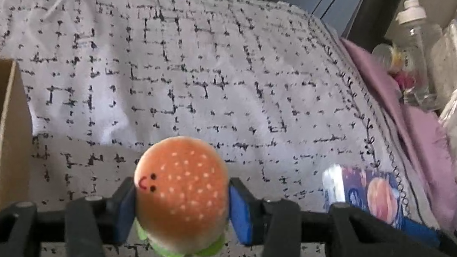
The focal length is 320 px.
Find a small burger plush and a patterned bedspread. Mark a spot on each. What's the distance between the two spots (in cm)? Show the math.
Small burger plush: pixel (182, 176), depth: about 13.1 cm
Patterned bedspread: pixel (122, 69), depth: about 33.6 cm
Offset across the image: about 9.6 cm
Depth offset = 33.6 - 13.1 = 20.5 cm
Total distance = sqrt(offset across the image^2 + depth offset^2) = sqrt(9.6^2 + 20.5^2) = 22.6 cm
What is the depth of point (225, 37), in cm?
40.9
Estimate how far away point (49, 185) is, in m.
0.241
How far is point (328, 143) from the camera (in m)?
0.354
